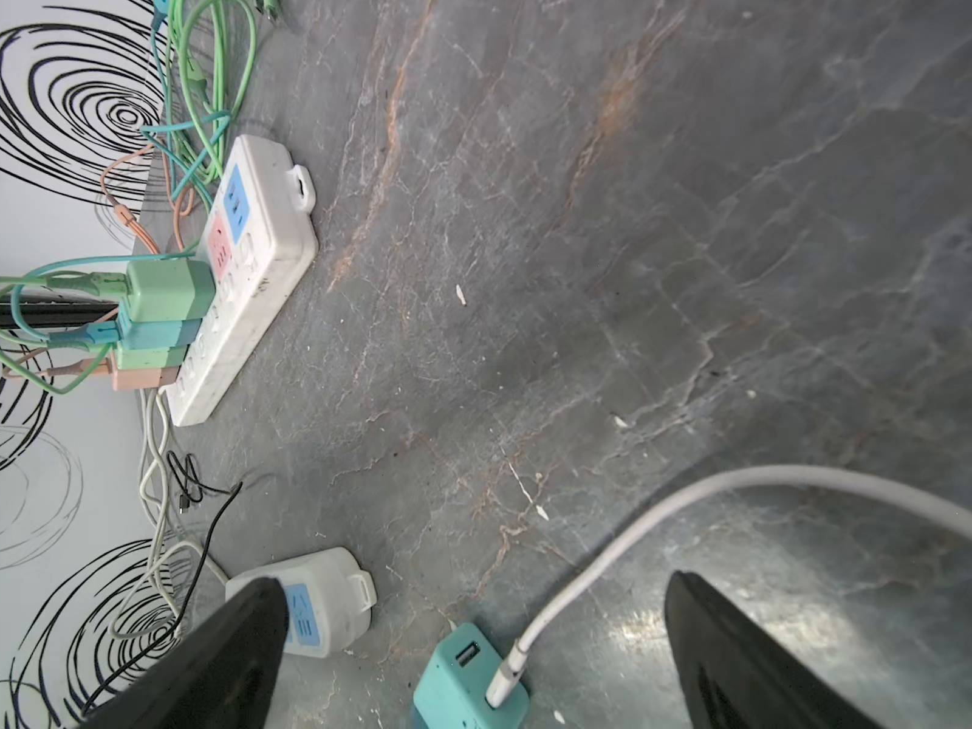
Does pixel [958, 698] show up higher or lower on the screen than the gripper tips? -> lower
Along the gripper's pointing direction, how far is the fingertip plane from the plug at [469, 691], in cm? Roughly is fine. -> 3
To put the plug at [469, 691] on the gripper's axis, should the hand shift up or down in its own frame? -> down
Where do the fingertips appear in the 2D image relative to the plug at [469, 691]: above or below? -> above
